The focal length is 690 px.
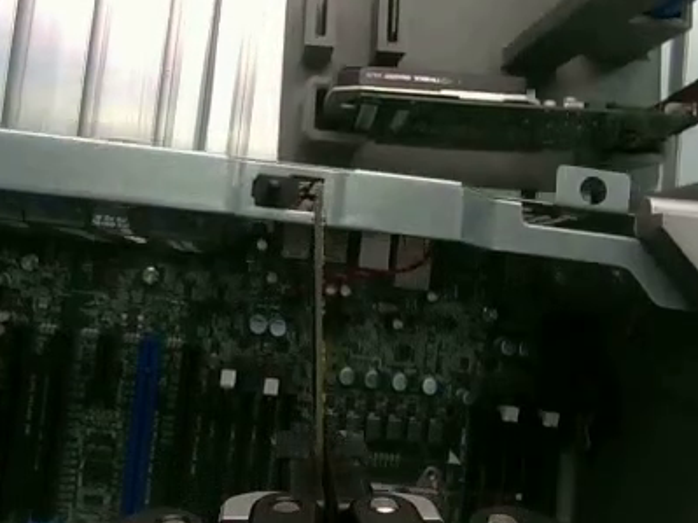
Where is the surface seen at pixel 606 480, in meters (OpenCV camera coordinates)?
(0.114, 0.097, 0.319)

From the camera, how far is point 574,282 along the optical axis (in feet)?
0.96

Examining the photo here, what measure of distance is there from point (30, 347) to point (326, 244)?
0.495 feet

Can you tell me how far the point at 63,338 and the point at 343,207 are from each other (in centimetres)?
19.4

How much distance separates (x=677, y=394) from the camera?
26.8 cm

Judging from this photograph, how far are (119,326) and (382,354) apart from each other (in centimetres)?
13.0

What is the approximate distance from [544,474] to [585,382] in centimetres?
5.2

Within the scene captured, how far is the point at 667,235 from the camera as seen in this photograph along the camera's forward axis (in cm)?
21.5

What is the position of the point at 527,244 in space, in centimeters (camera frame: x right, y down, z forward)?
(5.5, -0.6, 21.9)

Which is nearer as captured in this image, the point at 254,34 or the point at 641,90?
the point at 254,34

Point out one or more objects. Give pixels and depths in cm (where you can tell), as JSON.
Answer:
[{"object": "ram", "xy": [319, 315]}, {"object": "motherboard", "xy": [168, 375], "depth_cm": 33.0}]

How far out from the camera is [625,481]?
0.30 metres

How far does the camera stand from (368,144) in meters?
0.36

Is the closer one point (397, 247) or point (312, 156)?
point (397, 247)

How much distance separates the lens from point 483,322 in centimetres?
35.7

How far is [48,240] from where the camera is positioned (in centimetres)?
32.4

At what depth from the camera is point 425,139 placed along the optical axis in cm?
33.8

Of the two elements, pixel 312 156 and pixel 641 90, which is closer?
pixel 312 156
